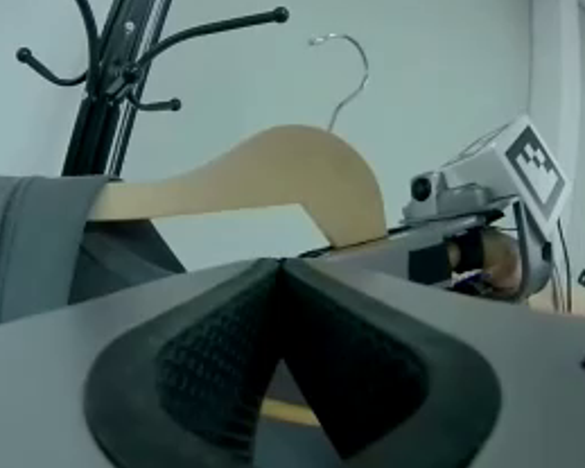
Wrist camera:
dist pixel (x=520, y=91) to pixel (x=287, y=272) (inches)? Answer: 65.0 inches
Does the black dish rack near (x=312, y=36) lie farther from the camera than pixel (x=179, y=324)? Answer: not in view
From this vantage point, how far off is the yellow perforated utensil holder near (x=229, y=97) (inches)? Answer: not visible
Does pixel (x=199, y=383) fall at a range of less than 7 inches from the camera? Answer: yep
